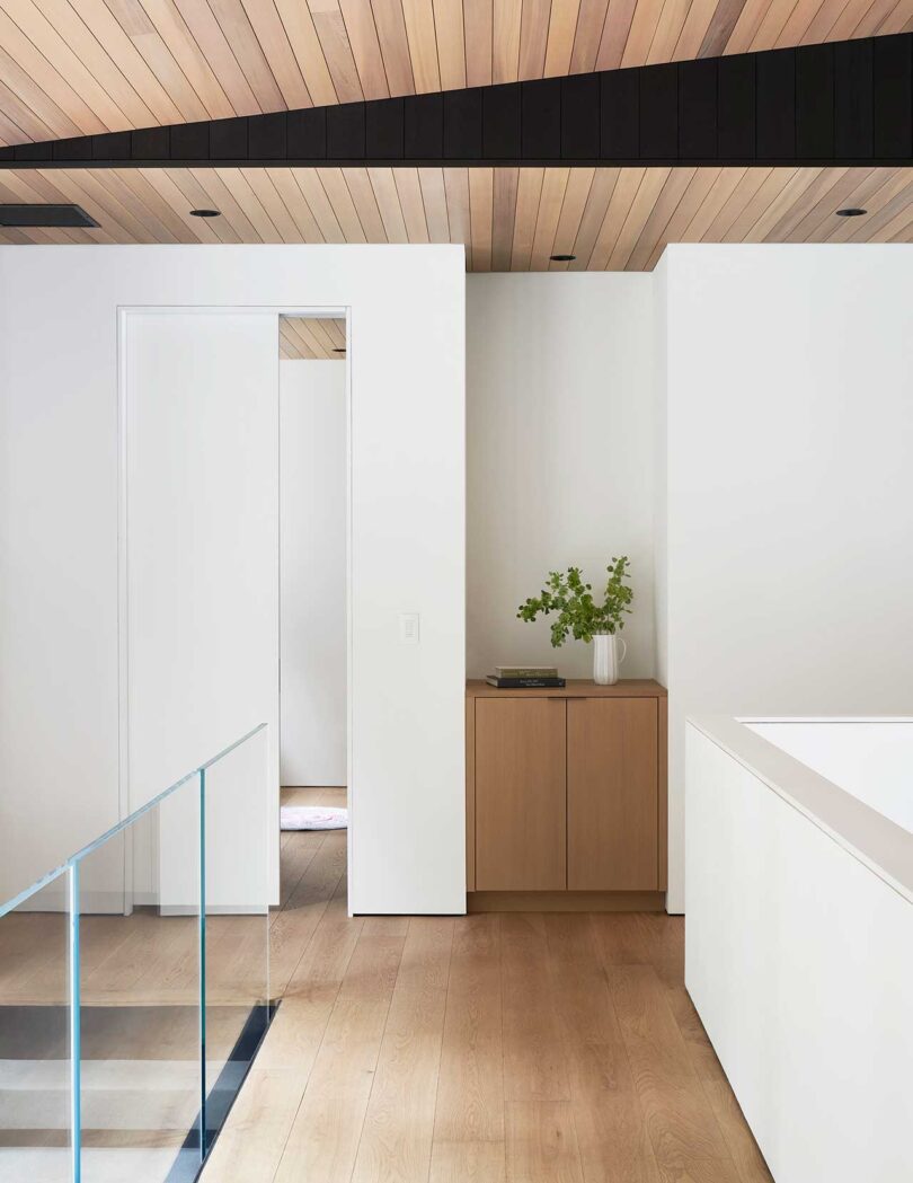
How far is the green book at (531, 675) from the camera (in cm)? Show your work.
Opposite edges: (494, 676), (560, 676)
True span ≈ 26.2 cm
Span in pixels = 560 − 494 = 66 px
Focal length ≈ 1150 px
Depth = focal length × true span / span in pixels = 1150 × 26.2 / 66 = 456.5 cm
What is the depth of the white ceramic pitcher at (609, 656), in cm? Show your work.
Opposite edges: (608, 633), (610, 685)
True span ≈ 21.0 cm
Span in pixels = √((610 − 608)² + (685 − 633)²) = 52 px
Depth = focal length × true span / span in pixels = 1150 × 21.0 / 52 = 464.4 cm
